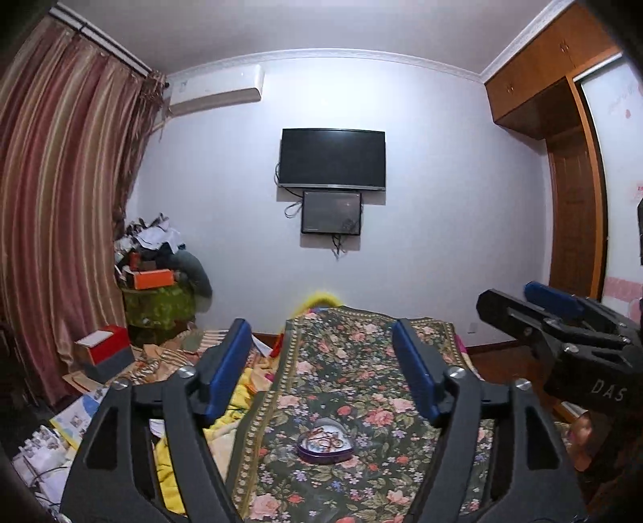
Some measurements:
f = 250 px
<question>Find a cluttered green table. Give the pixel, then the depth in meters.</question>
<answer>(160, 297), 1.3m</answer>
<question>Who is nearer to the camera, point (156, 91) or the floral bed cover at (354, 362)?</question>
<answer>The floral bed cover at (354, 362).</answer>
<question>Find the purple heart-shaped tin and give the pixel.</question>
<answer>(325, 441)</answer>
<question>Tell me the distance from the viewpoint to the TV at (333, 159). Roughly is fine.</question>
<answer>1.6m.</answer>
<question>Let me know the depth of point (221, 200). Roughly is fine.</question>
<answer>1.7m.</answer>
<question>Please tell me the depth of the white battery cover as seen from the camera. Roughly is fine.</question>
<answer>This photo doesn't show any white battery cover.</answer>
